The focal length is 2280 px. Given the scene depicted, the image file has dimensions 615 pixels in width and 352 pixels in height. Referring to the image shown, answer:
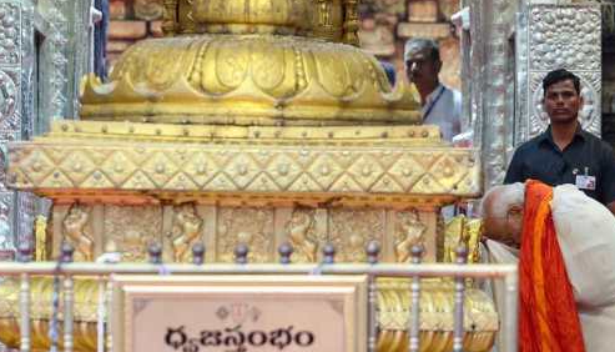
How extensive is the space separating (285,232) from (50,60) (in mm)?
7094

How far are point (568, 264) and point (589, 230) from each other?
0.11 meters

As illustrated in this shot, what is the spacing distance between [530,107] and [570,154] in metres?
2.64

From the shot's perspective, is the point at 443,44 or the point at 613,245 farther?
the point at 443,44

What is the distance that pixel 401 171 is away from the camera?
6.07m

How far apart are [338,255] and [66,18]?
23.9 ft

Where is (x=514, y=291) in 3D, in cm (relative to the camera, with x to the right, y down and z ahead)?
(50, 28, 548)

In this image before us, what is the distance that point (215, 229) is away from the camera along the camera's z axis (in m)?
6.22

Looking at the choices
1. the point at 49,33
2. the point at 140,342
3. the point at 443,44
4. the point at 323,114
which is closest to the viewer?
the point at 140,342

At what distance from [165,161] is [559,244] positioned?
1.24m

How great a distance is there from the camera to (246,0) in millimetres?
6692

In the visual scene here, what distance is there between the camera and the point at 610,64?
485 inches

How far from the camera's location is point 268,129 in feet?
20.7

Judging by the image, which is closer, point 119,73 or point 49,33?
point 119,73

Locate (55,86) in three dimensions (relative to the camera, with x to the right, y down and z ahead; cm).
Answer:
(-146, -52, 1316)

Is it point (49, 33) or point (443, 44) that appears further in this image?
point (443, 44)

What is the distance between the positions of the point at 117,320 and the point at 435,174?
1.09 metres

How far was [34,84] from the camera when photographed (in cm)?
1240

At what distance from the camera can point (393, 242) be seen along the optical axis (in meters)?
6.25

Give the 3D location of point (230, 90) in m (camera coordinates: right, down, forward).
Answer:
(-0.22, -0.24, 6.43)

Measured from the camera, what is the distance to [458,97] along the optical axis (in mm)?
13430

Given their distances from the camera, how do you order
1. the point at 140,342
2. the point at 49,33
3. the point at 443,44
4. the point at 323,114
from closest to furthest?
1. the point at 140,342
2. the point at 323,114
3. the point at 49,33
4. the point at 443,44

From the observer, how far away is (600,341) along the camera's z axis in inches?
261
